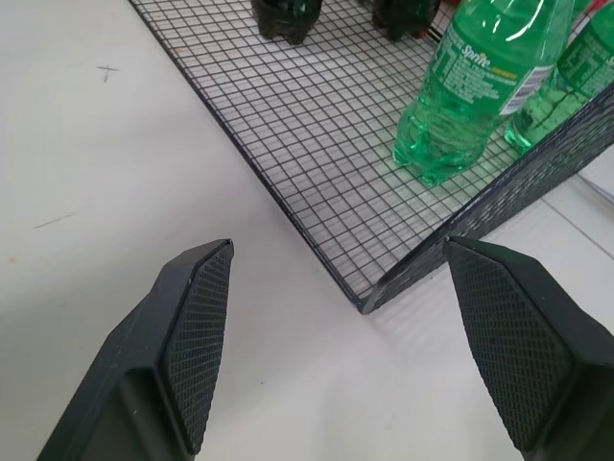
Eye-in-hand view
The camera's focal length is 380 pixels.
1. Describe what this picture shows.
A gripper's two dark fingers point toward the corner of a black wire mesh basket holding green Sprite bottles and some dark bottles, on a white surface.
2. Is the green bottle @ x=480, y=87 further back in the scene than the point at x=512, y=419? Yes or no?
Yes.
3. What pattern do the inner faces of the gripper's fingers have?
They have a fine, grid-like texture of small crossing lines.
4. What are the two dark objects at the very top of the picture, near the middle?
The bases of dark bottles
